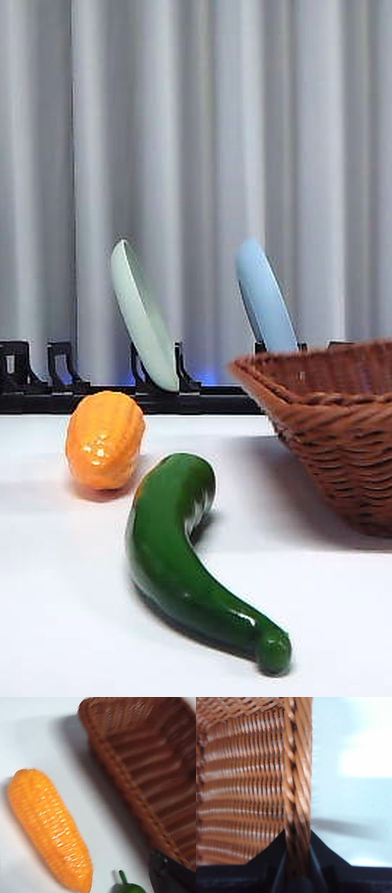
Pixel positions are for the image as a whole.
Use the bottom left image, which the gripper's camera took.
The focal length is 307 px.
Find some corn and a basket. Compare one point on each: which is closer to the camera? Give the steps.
Corn: at (49, 826), depth ≈ 28.6 cm
Basket: at (171, 792), depth ≈ 43.6 cm
Compare the depths: 28.6 < 43.6
Answer: corn
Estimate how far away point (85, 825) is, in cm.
36.3
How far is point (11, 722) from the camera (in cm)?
40.0
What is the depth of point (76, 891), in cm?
29.4
